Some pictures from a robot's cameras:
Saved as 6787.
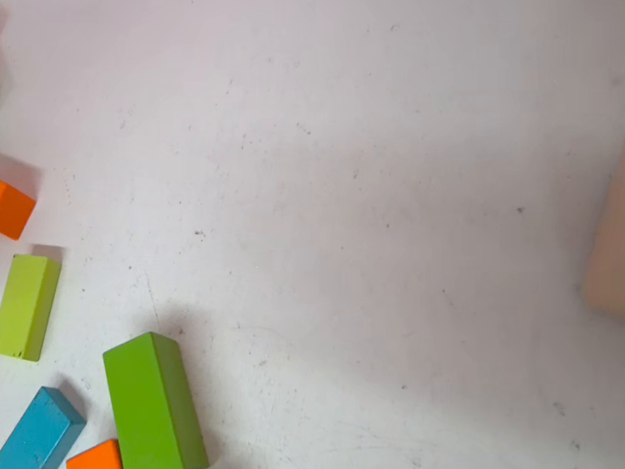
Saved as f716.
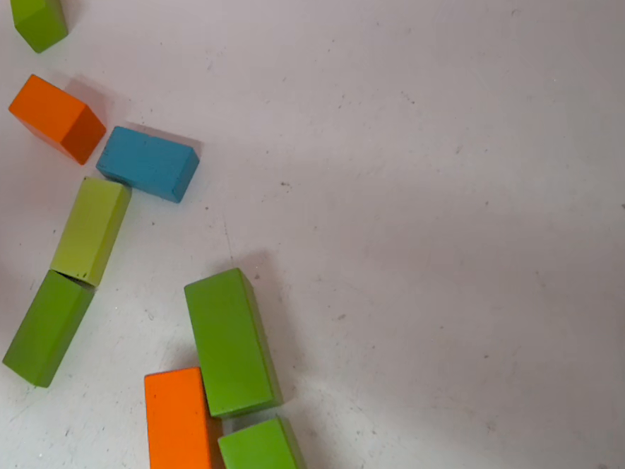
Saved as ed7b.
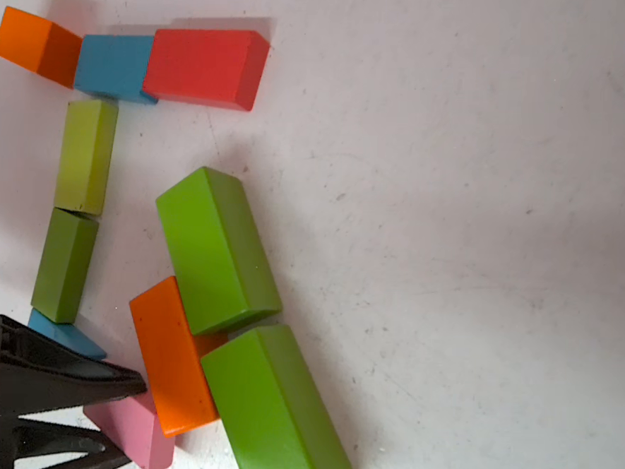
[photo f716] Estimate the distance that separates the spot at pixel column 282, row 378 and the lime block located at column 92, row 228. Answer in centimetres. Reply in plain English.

They're about 13.7 centimeters apart.

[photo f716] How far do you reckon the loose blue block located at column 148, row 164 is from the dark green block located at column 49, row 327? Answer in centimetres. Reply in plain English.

My estimate is 10.8 centimeters.

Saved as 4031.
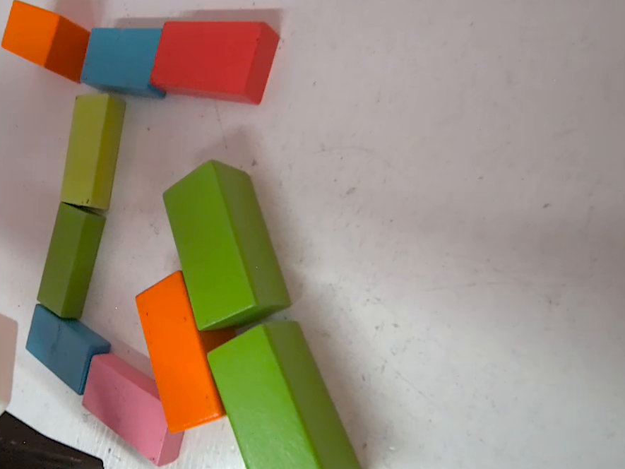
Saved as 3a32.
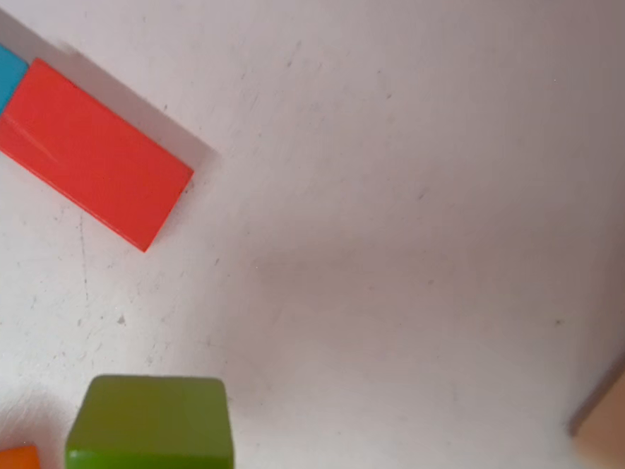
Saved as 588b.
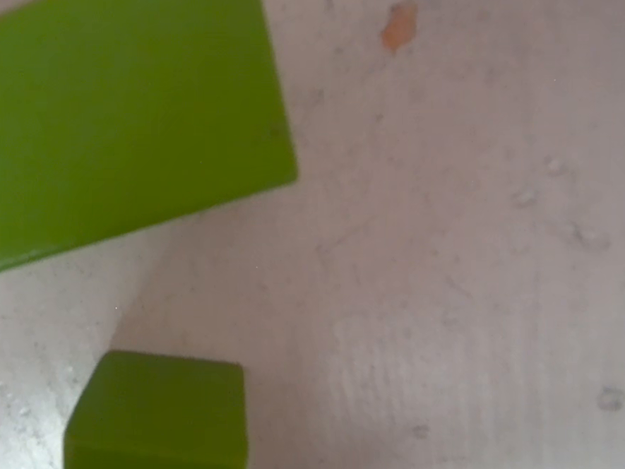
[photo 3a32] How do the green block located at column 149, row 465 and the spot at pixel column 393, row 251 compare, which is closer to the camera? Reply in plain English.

the green block located at column 149, row 465

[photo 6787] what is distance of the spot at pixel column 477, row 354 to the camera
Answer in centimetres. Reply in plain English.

Its depth is about 21.6 centimeters.

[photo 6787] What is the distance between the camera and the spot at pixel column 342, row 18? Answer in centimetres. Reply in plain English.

It's about 28.5 centimeters away.

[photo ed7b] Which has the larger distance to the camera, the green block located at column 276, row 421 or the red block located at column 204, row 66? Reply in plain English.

The red block sits farther back.

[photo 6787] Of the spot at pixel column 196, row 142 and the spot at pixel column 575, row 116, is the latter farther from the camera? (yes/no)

No

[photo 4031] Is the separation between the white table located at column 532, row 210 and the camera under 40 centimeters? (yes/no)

Yes

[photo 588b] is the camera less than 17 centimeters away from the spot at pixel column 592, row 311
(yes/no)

Yes

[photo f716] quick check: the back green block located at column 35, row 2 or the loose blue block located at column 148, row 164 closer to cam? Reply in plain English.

That would be the loose blue block.

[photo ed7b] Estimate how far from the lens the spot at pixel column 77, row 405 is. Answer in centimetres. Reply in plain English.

The spot at pixel column 77, row 405 sits about 19.0 centimeters away.

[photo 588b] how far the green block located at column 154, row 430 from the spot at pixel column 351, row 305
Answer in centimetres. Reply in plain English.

4.5 centimeters

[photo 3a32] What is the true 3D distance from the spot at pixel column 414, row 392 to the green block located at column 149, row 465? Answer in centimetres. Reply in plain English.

It's about 13.1 centimeters.

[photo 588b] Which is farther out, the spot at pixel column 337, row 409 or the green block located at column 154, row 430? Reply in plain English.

I'd go with the spot at pixel column 337, row 409.

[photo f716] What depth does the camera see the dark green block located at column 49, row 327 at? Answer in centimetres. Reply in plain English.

That's 24.4 centimeters.

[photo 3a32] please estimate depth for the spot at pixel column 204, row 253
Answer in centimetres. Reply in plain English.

That's 16.3 centimeters.

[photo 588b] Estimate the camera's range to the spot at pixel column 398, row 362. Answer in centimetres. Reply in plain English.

Approximately 10.4 centimeters.

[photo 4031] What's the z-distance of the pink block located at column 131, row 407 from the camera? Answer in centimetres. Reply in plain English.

It's 21.7 centimeters away.

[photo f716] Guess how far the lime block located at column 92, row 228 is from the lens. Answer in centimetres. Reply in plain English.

Close to 26.4 centimeters.

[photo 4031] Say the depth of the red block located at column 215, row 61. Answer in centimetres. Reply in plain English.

Maybe 21.8 centimeters.

